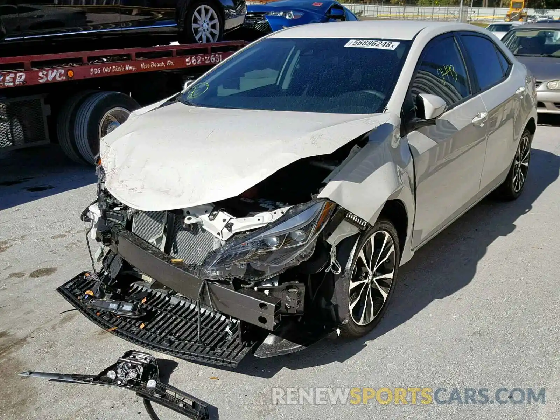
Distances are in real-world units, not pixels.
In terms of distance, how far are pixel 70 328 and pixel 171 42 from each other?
6.02m

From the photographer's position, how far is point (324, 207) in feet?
9.64

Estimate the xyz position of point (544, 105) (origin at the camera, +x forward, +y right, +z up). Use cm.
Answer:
(1018, 464, 184)

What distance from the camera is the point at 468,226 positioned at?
17.6ft

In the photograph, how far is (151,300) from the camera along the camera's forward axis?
3.42 metres

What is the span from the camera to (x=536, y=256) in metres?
4.80

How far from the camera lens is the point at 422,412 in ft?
9.57

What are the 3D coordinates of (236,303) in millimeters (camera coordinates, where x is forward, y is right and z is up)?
(2879, -215, -465)

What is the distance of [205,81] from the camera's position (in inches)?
182

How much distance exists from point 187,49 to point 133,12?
3.29 ft

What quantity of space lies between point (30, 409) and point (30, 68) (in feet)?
14.1

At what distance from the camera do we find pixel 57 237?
5.07 metres

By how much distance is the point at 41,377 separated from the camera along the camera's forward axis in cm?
300

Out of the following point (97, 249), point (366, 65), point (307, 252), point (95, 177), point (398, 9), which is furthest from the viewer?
point (398, 9)

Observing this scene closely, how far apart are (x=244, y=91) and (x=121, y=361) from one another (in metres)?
2.13

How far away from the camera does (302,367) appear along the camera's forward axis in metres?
3.28

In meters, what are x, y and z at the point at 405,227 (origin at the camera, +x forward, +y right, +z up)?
(3.68, 0.80, -0.11)

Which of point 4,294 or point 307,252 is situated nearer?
point 307,252

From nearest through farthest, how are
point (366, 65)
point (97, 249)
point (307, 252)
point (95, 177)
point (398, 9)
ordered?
point (307, 252) → point (366, 65) → point (97, 249) → point (95, 177) → point (398, 9)

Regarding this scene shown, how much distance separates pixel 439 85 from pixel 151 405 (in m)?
2.83

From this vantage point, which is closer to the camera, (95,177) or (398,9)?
(95,177)

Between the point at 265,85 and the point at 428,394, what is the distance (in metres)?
2.44

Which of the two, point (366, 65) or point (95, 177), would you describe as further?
point (95, 177)
